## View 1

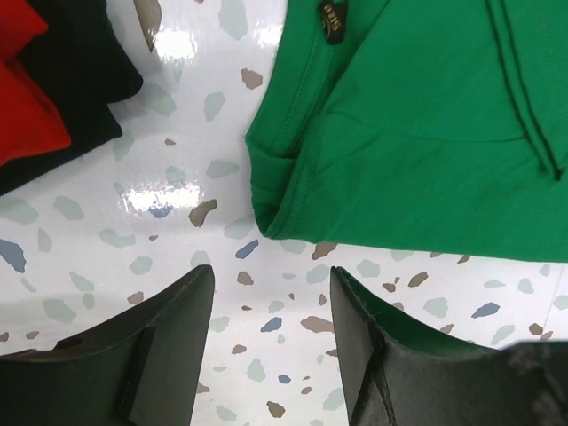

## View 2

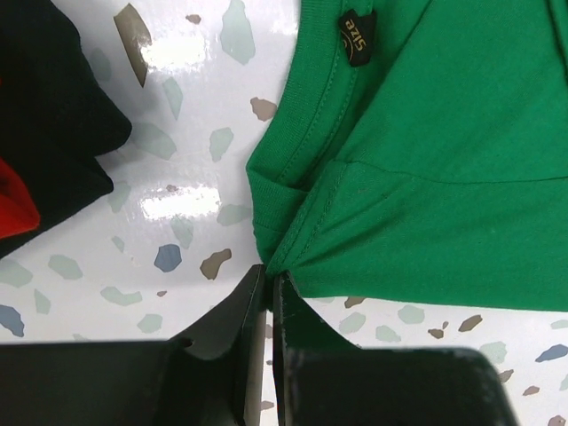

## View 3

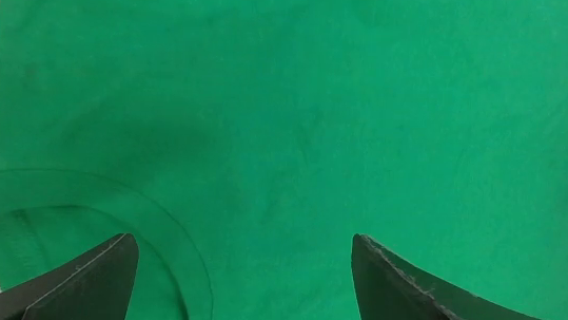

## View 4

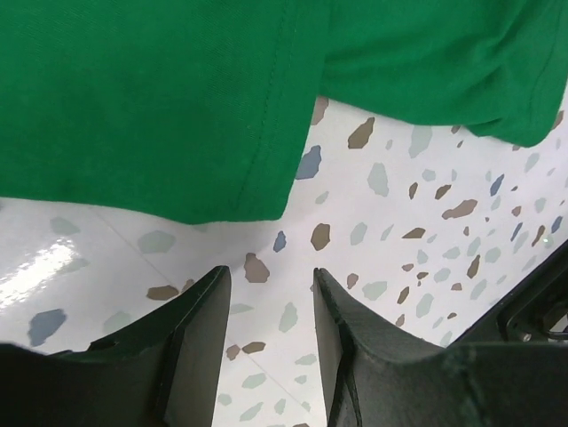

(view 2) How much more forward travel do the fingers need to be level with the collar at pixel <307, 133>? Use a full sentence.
Counting only the direction the gripper points, the collar at pixel <307, 133> is ahead of the jaw tips by 4.0 cm.
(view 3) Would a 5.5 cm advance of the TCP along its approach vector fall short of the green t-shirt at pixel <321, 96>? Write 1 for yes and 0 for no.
1
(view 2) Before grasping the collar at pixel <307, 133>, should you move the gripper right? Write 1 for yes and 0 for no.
1
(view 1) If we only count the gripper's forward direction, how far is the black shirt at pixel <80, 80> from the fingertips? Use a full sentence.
Counting only the direction the gripper points, the black shirt at pixel <80, 80> is ahead of the jaw tips by 4.1 cm.
